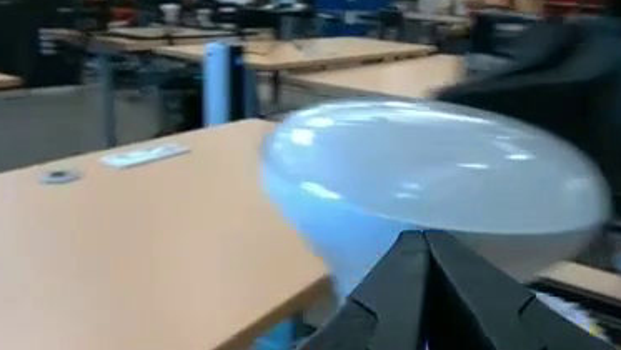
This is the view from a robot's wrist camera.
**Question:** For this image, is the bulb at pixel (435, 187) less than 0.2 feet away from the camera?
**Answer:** No.

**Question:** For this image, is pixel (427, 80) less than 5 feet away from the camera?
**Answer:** No.

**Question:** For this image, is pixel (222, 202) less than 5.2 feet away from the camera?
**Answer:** Yes.

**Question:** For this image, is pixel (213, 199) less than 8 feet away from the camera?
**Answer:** Yes.

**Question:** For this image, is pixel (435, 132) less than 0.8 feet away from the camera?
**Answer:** Yes.

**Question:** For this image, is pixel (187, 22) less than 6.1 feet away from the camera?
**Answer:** No.

